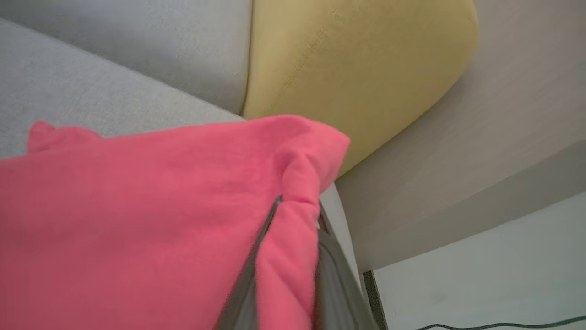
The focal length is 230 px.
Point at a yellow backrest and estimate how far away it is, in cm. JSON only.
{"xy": [348, 60], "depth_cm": 35.6}
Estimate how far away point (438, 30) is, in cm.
33.8
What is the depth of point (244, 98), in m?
0.497
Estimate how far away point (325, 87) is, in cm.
39.0
